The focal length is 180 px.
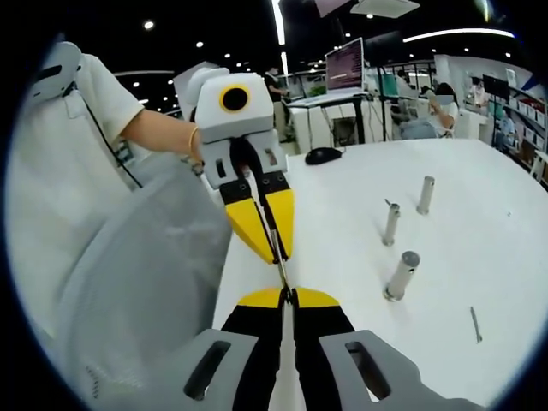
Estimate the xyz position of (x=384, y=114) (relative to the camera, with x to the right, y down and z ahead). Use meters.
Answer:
(1.079, -1.001, 1.521)

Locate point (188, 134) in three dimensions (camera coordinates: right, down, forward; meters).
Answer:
(-0.147, -0.113, 0.235)

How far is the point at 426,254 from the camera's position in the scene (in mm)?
184

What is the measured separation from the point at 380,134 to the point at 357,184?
1912 mm

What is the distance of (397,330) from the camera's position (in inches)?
4.95

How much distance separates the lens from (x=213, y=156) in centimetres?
15.3

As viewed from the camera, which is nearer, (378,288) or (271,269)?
(378,288)

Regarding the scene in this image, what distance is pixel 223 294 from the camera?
21.2cm

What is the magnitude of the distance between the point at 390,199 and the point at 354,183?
9.4 centimetres

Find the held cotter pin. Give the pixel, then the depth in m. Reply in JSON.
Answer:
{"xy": [276, 245], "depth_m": 0.112}

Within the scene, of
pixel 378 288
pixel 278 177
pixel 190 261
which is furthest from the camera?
pixel 190 261

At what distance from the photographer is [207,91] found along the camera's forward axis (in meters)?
0.125

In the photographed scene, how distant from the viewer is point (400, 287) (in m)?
0.141

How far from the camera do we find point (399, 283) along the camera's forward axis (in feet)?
0.456

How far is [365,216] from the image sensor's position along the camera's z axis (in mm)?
280

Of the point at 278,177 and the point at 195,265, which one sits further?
the point at 195,265

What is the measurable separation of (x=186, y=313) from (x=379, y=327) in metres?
0.230

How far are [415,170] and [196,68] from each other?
409.7 centimetres
